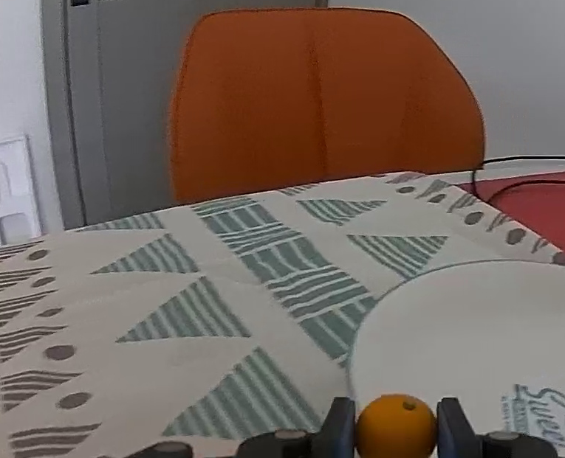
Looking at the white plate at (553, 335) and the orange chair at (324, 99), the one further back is the orange chair.
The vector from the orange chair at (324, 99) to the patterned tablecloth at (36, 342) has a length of 22.9 inches.
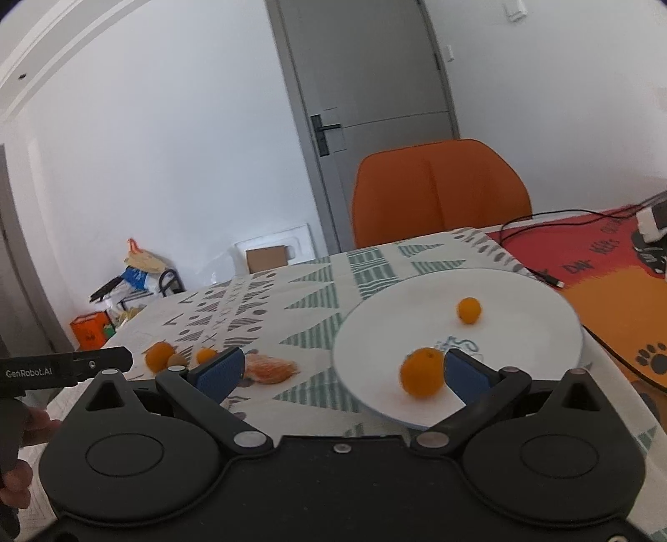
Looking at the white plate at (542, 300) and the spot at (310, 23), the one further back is the spot at (310, 23).
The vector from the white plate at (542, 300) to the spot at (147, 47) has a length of 89.8 inches.
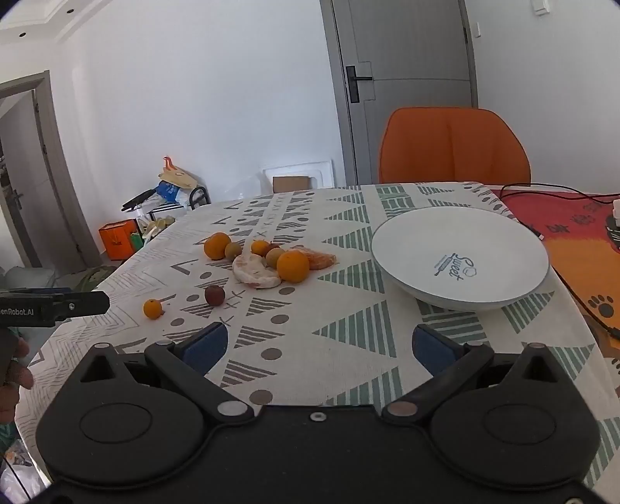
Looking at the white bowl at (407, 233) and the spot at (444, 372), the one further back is the white bowl at (407, 233).
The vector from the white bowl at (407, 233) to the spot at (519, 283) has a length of 6.1 inches.
